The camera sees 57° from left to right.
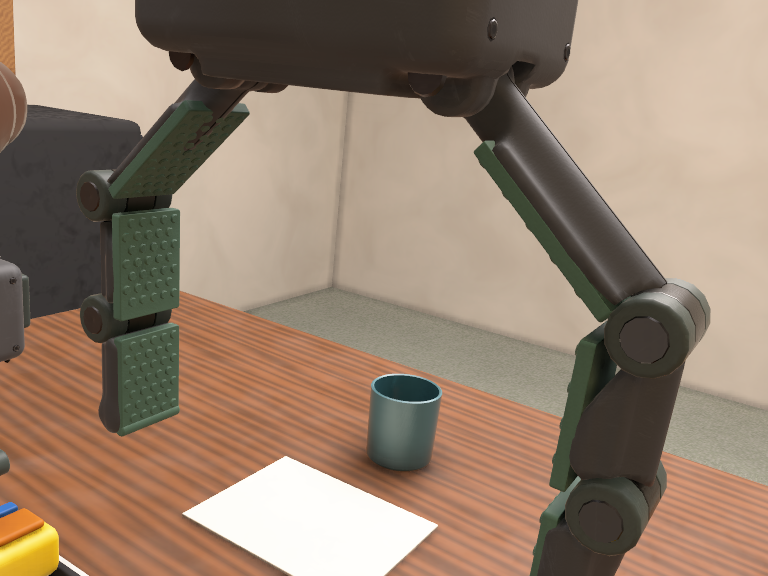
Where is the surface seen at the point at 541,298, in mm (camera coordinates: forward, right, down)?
(3479, 768, 51)

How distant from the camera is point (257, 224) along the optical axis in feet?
11.529

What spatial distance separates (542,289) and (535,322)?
0.564ft

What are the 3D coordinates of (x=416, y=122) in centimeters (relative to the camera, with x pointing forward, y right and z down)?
(368.8, 16.8, -85.6)

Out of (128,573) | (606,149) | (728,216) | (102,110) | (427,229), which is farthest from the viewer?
(427,229)

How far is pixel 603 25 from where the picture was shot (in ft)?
10.194

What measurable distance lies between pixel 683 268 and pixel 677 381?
10.519 ft

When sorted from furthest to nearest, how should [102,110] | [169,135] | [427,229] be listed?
[427,229] > [102,110] > [169,135]

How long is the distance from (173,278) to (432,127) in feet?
11.532

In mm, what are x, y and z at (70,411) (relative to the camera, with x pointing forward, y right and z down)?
(739, -325, 128)

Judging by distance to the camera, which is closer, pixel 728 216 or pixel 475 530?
pixel 475 530

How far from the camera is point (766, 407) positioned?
9.883ft

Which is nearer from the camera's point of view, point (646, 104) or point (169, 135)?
point (169, 135)

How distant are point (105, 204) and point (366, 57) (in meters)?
0.112

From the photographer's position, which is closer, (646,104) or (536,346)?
(646,104)

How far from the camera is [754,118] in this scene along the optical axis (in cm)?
285.5

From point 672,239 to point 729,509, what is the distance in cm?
262.4

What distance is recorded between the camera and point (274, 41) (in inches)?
5.96

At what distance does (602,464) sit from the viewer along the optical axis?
0.147 m

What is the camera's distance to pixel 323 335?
10.995 feet

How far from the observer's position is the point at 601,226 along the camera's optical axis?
14.4cm

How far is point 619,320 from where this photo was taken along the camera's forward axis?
0.137m

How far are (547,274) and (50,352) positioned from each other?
2832mm
